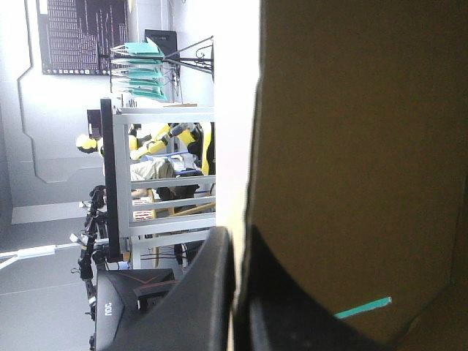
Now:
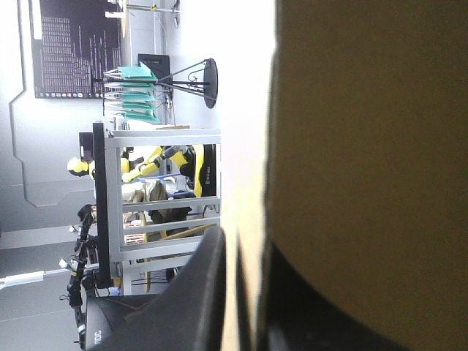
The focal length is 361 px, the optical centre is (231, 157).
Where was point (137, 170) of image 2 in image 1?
[145, 148]
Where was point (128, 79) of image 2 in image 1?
[135, 55]
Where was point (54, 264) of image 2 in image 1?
[65, 238]
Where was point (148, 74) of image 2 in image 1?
[155, 50]
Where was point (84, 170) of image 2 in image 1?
[93, 146]
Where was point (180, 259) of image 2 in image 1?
[188, 236]
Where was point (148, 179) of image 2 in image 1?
[155, 157]
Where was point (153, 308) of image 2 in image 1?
on the gripper
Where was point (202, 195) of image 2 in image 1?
[210, 173]
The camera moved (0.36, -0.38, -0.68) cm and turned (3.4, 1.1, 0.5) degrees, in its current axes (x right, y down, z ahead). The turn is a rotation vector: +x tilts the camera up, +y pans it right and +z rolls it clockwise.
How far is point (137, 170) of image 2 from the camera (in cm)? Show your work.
In image 1: (145, 148)
Lens distortion: small
Corrected for the turn = (145, 148) rotated by (-3.4, -1.1, -0.5) degrees = (138, 170)
Shift in x = 138 - 137 = 1 px, too small to triangulate
Depth by eye ≈ 317.9 cm
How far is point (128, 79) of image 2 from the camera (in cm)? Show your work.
In image 1: (135, 55)
Lens distortion: small
Corrected for the turn = (135, 55) rotated by (-3.4, -1.1, -0.5) degrees = (128, 78)
Shift in y = 78 - 79 = -1 px, too small to triangulate
Depth by eye ≈ 320.5 cm
